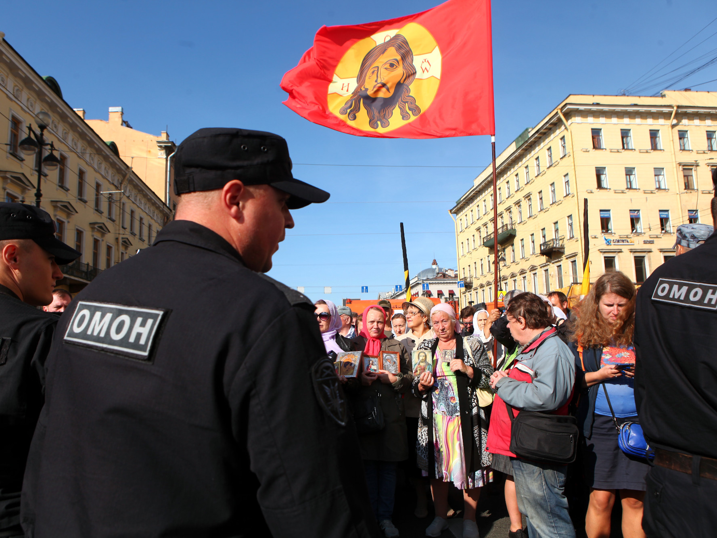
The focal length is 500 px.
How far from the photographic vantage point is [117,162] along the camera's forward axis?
106ft

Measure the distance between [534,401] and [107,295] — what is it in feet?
9.55

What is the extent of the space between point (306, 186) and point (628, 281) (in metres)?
3.10

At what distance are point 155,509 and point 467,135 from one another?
17.3ft

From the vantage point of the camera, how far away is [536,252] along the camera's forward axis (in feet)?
137

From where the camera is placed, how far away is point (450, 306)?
5.00 meters

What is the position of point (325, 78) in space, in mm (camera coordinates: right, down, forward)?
(-424, -2435, 6323)

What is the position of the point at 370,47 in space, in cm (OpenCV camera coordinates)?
(15, -283, 633)

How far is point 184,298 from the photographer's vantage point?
3.41 feet

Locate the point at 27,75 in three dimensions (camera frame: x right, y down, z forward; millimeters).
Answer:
(-14219, -8321, 21130)

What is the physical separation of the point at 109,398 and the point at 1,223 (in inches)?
61.5

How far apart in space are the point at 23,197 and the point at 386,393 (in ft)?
73.2

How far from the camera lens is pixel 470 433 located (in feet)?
15.4

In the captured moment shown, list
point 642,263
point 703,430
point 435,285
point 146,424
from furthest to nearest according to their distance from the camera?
point 435,285, point 642,263, point 703,430, point 146,424

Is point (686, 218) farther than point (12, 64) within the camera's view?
Yes

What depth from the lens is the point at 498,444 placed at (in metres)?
3.83

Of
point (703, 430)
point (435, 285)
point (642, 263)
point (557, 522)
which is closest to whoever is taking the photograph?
point (703, 430)

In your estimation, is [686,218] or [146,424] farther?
[686,218]

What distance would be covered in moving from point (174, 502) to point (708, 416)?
6.22ft

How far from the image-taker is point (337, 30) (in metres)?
6.24

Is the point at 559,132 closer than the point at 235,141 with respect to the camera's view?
No

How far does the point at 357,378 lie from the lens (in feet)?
15.0

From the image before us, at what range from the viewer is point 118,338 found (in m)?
1.06
